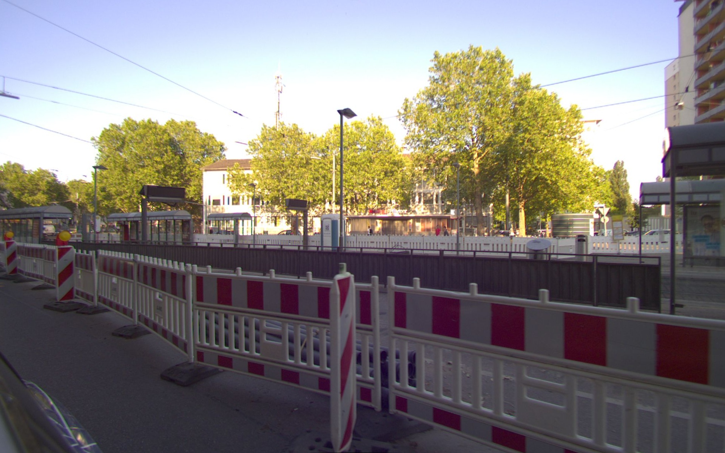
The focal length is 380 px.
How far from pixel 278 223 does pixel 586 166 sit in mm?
46574

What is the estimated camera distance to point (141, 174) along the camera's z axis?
64709 mm

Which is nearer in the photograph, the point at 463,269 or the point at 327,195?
the point at 463,269

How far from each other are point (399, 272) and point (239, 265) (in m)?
5.78

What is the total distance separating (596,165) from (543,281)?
41432 millimetres

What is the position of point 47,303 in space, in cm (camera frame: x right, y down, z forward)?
(-638, 157, 777)

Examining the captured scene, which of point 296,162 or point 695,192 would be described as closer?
point 695,192

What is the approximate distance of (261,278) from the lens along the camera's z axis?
11.1 meters

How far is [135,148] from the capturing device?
64.7 meters

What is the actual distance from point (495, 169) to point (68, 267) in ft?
123

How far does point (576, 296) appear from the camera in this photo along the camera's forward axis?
6.70 meters

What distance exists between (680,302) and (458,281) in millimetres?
3577

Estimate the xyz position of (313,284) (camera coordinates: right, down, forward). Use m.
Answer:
(-1.14, 1.50, 9.84)

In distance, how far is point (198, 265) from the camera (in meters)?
13.3

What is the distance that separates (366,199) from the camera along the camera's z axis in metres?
55.6

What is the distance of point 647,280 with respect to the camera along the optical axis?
614 centimetres

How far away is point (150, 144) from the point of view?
2695 inches

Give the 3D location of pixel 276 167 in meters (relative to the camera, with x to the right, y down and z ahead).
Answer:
(-10.80, -7.49, 50.44)

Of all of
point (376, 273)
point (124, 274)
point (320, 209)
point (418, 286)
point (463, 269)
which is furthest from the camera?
point (320, 209)

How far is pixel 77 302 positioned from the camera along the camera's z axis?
7779 mm

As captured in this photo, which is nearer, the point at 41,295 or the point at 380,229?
the point at 41,295

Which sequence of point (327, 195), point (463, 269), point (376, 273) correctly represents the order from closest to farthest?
point (463, 269) < point (376, 273) < point (327, 195)

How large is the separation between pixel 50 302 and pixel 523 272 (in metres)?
9.51
